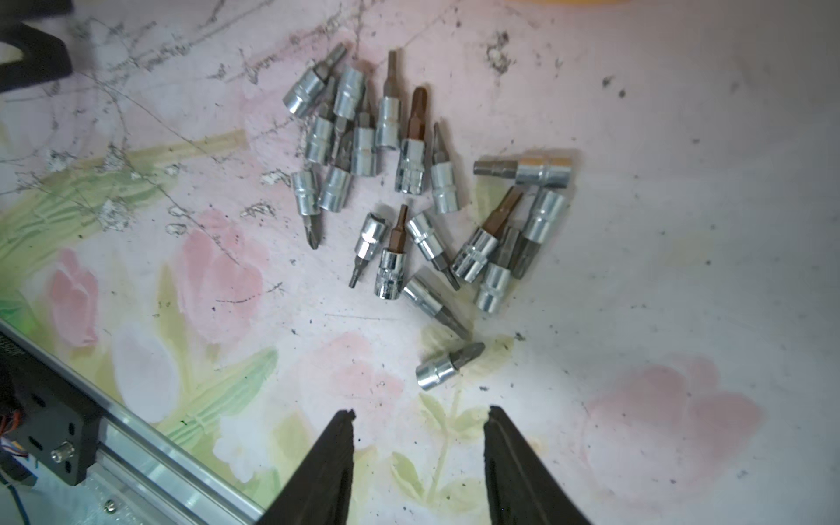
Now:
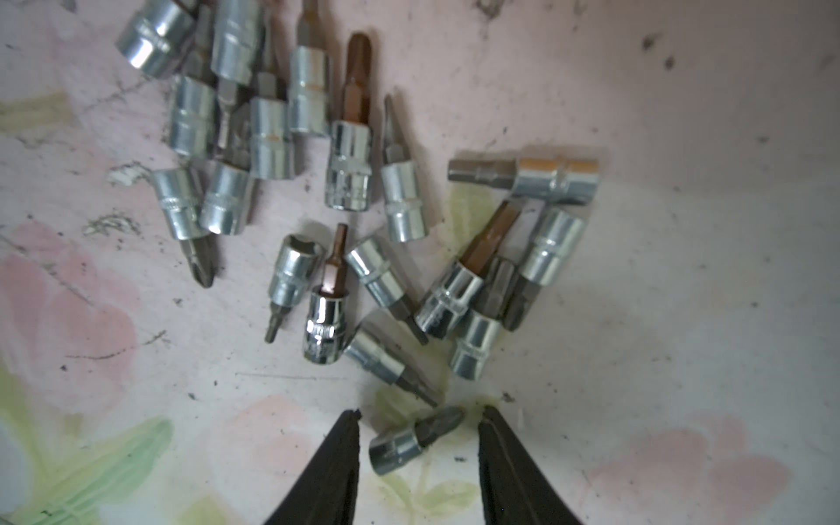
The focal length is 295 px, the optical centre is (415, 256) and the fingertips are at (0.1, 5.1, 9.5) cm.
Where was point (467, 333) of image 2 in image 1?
[487, 279]
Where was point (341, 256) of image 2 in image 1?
[403, 224]
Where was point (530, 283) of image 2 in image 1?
[530, 242]
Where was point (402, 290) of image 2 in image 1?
[441, 248]
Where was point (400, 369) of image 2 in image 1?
[439, 307]
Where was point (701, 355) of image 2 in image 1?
[669, 304]
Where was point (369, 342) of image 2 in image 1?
[418, 286]
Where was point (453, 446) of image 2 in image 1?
[479, 377]
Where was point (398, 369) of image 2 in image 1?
[438, 307]
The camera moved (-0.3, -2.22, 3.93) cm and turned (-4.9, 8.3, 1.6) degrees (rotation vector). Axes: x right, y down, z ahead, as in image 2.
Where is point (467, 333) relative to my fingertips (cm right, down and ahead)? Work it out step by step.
In image 1: (487, 279)
Lens distortion: small
Without the rotation = (487, 279) rotated by (4.9, -8.3, -1.6) degrees = (443, 252)
Parallax in y = 252 - 333 = -81 px
Pixels from centre = 252 - 256 = -4 px
Depth = (focal length × move down - pixels from centre × move ahead) / parallax = (295 × (-2.22) - (-4) × 3.93) / (-81) = (-654.9 - (-15.72)) / (-81) = -639.18 / (-81) = 7.9 cm
Right of the camera ≈ 1.4 cm
Down from the camera ≈ 1.9 cm
From the fingertips = (right, down, depth) - fingertips = (1.4, 1.9, 7.9) - (0.1, 5.1, 9.5) = (1.3, -3.2, -1.6) cm
Would closing now pinch that exact spot? no
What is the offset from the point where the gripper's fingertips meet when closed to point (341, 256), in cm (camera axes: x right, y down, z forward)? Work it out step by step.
In image 1: (403, 224)
Lens distortion: small
Without the rotation = (403, 224) rotated by (4.9, -8.3, -1.6) degrees = (358, 198)
Parallax in y = 198 - 256 = -58 px
Pixels from centre = 198 - 256 = -58 px
Depth = (focal length × move down - pixels from centre × move ahead) / parallax = (295 × (-2.22) - (-58) × 3.93) / (-58) = (-654.9 - (-227.94)) / (-58) = -426.96 / (-58) = 7.4 cm
Right of the camera = (x - centre x) × depth / focal length = (341 - 415) × 7.4 / 295 = -1.9 cm
Down from the camera = (y - centre y) × depth / focal length = (256 - 256) × 7.4 / 295 = 0.0 cm
From the fingertips = (right, down, depth) - fingertips = (-1.9, 0.0, 7.4) - (0.1, 5.1, 9.5) = (-2.0, -5.1, -2.1) cm
Would closing now pinch that exact spot? no
